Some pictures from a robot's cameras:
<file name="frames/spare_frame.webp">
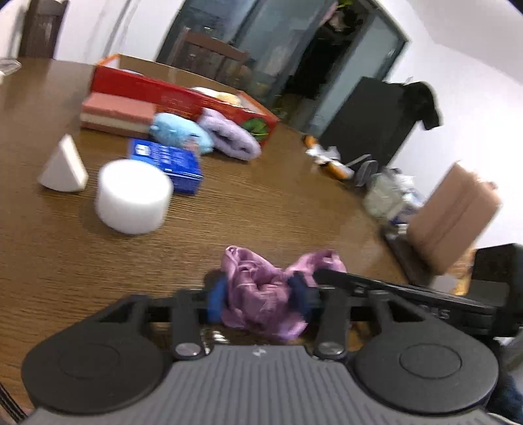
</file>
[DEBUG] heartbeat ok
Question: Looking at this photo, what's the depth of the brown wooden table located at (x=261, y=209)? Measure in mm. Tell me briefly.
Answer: Approximately 287 mm.

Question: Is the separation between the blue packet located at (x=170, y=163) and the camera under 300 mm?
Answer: yep

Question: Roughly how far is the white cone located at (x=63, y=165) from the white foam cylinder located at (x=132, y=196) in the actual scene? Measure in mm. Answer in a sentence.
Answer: They're about 68 mm apart.

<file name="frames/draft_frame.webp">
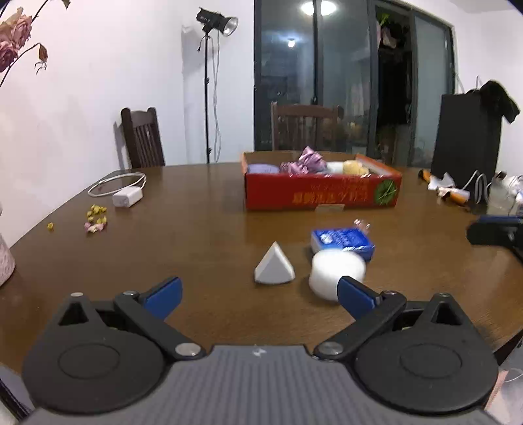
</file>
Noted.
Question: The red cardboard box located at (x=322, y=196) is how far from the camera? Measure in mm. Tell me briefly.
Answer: Roughly 443 mm from the viewpoint.

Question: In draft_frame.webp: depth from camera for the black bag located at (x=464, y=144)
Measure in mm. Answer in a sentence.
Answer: It's about 534 mm away.

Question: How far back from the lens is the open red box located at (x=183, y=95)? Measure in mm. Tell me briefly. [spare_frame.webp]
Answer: About 317 mm.

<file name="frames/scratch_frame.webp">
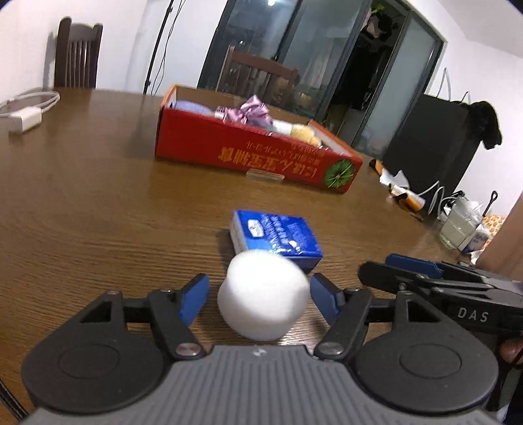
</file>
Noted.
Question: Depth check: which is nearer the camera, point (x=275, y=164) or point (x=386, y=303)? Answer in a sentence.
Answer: Point (x=386, y=303) is closer.

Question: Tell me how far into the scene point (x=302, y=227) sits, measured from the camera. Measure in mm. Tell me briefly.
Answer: Estimated at 227 mm.

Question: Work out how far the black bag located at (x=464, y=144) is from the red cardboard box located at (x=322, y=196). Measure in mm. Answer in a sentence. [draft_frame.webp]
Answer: It's about 560 mm.

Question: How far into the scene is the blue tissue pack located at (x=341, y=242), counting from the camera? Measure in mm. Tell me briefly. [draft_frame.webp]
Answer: Close to 297 mm.

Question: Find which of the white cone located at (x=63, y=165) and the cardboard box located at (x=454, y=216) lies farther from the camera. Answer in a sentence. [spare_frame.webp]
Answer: The cardboard box is the farther one.

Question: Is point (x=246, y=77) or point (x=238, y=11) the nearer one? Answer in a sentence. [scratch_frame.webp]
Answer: That's point (x=246, y=77).

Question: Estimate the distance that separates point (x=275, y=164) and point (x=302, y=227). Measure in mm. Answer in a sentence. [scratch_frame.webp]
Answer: I'd say 144 mm.

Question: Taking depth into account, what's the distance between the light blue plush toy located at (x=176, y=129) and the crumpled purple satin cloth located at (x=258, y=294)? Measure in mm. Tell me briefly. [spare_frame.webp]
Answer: Estimated: 220 mm.

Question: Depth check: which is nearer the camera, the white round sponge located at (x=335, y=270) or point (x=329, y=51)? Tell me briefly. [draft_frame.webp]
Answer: Going with the white round sponge located at (x=335, y=270).

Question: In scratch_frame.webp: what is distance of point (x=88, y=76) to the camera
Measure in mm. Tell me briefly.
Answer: About 717 mm from the camera.

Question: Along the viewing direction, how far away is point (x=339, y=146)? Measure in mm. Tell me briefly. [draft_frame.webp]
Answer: 2271 mm, roughly.

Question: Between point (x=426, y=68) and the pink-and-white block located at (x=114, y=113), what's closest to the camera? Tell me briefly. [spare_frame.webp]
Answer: The pink-and-white block located at (x=114, y=113), I think.

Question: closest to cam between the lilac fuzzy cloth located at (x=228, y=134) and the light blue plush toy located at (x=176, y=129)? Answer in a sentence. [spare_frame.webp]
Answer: The light blue plush toy is in front.

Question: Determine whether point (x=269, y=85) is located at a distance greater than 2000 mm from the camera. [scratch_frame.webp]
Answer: nope

